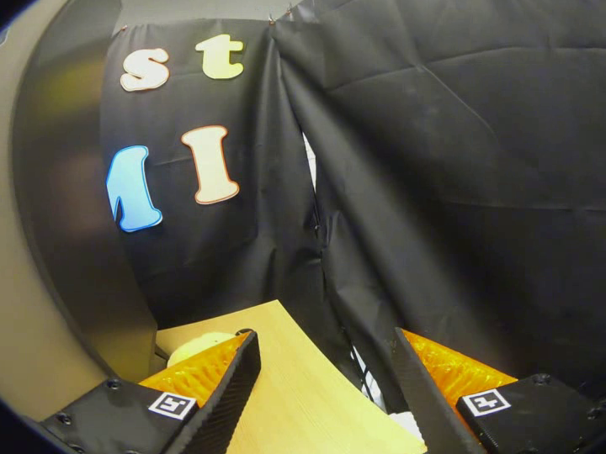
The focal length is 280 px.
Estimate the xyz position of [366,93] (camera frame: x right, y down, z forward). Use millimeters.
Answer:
(161, -398, 614)

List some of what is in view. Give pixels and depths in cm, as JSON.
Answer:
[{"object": "wooden tabletop", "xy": [298, 428], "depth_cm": 33.8}]

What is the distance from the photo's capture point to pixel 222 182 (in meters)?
0.891

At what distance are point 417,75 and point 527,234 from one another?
46.7 centimetres

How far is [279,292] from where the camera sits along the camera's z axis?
39.84 inches

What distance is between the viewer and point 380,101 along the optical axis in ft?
1.940

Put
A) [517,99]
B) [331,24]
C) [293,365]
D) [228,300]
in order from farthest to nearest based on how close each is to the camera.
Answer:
1. [228,300]
2. [331,24]
3. [293,365]
4. [517,99]

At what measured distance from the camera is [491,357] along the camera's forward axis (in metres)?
0.488

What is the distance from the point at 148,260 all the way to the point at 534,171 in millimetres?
1045

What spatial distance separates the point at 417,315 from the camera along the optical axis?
62.9 cm

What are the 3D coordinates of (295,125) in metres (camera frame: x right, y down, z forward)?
(-0.034, -0.412, 0.906)

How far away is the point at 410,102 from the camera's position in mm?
530

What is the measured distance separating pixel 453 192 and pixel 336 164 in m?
0.362

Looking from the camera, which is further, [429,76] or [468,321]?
[468,321]

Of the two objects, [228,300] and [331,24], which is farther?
[228,300]

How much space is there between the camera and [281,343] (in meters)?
0.600

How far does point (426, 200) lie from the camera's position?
1.921 feet

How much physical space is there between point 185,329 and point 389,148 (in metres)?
0.843
